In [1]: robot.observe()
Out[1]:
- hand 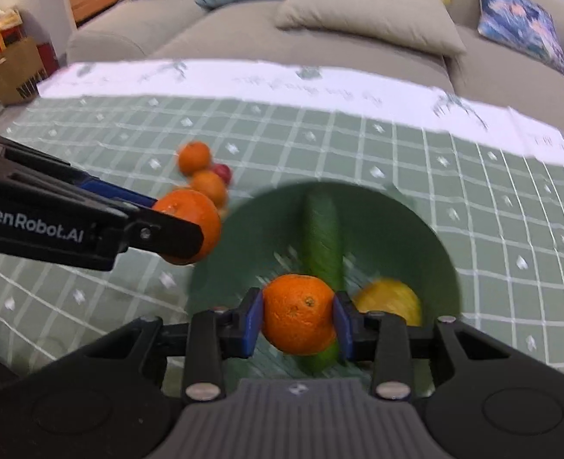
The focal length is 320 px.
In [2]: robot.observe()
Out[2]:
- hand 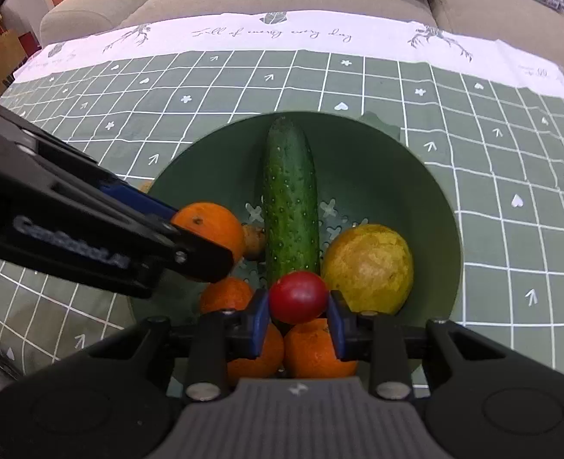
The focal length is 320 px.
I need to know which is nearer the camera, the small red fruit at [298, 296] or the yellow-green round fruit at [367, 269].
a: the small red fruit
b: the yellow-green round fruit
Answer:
a
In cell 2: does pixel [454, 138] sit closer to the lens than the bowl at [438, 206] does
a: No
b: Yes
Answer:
a
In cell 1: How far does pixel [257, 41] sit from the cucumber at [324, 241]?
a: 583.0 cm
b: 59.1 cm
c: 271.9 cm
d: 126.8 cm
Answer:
b
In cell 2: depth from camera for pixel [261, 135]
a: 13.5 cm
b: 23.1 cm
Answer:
b
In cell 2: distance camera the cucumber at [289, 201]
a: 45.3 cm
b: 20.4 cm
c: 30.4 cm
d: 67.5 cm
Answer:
b
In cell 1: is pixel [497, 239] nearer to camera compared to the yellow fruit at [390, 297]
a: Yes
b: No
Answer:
b
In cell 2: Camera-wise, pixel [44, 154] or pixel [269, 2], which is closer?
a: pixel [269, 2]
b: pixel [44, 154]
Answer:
b
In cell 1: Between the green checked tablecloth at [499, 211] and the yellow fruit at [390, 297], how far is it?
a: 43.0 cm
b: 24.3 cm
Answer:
b
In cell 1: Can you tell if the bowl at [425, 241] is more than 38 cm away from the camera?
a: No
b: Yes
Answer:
a
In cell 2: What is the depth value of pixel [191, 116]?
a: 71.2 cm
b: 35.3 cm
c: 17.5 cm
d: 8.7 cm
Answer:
b
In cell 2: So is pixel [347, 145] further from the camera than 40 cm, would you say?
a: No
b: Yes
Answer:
a
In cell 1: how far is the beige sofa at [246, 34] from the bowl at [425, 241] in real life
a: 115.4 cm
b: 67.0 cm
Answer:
b
